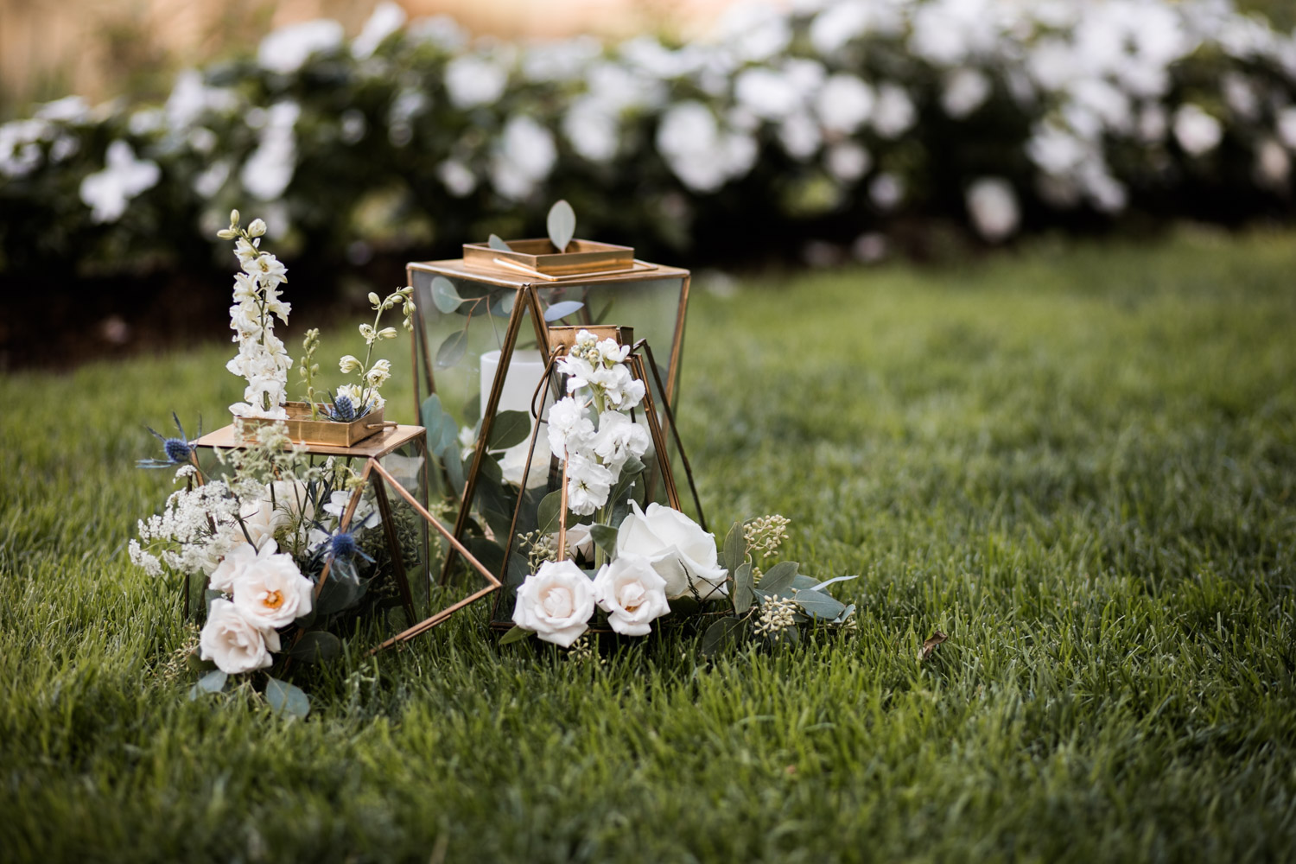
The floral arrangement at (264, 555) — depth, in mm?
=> The floral arrangement at (264, 555) sits about 875 millimetres away.
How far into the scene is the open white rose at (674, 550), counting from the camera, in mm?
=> Its depth is about 924 millimetres.
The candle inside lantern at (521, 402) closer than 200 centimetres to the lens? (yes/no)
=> yes
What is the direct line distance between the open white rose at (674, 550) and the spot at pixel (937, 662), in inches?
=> Somewhere around 8.3 inches.
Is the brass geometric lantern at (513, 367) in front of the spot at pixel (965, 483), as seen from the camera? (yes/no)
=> yes
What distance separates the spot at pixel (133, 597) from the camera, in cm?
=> Depth: 100.0 centimetres.
